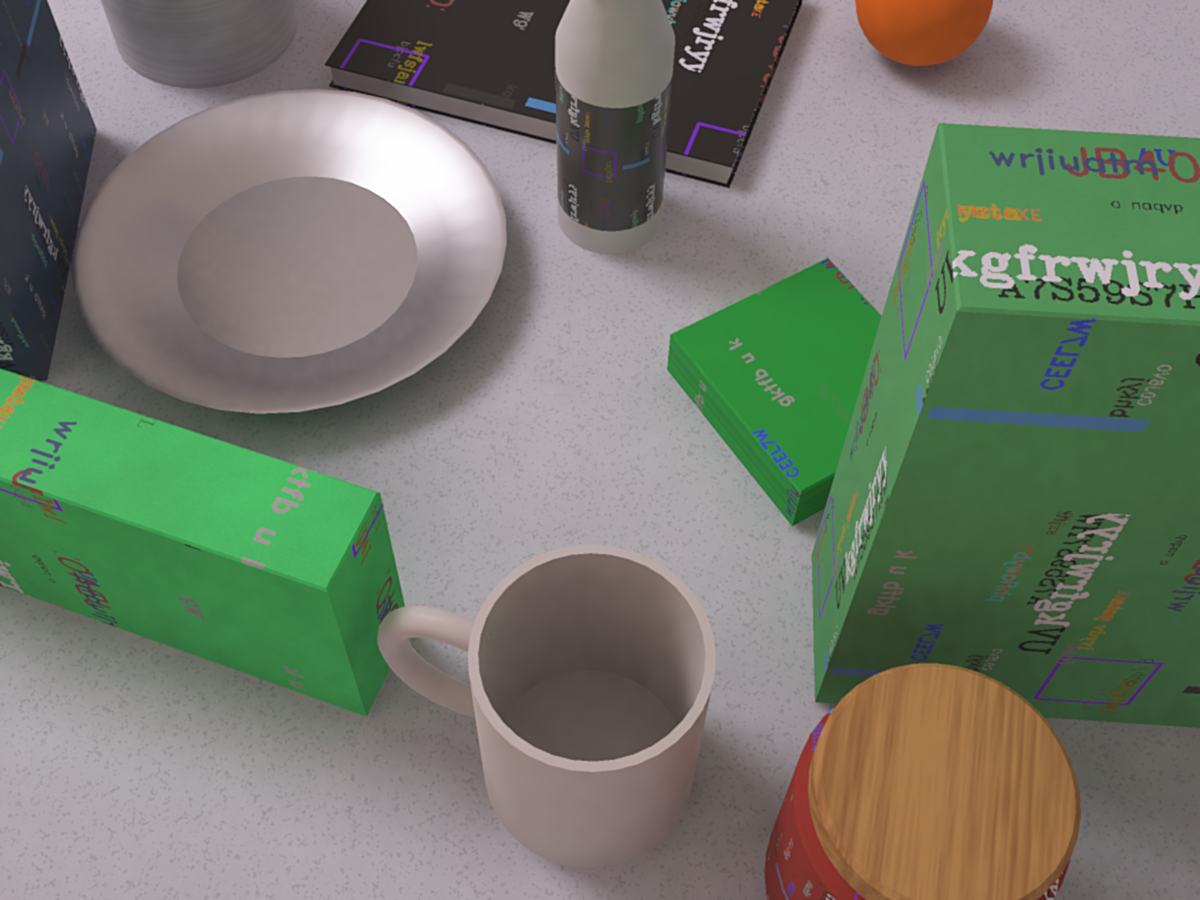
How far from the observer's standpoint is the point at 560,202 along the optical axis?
0.607m

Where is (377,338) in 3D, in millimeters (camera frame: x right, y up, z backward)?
(-92, 46, -576)

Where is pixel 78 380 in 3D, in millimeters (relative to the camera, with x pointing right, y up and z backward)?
(-214, 29, -570)

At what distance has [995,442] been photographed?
13.98 inches

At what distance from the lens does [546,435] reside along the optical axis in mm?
559

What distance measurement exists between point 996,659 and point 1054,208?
7.16 inches

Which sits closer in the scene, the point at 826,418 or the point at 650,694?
the point at 650,694

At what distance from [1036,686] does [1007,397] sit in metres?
0.172

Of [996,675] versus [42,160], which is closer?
[996,675]

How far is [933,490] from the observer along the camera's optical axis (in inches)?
14.79

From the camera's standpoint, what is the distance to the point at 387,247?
1.993 feet

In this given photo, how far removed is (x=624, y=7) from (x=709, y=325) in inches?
5.01

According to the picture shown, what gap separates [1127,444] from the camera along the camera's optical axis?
1.155 ft

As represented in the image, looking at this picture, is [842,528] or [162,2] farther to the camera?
[162,2]

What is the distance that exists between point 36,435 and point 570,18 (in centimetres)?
24.7

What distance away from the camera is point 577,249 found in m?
0.614

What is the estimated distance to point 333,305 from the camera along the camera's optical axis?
23.20 inches
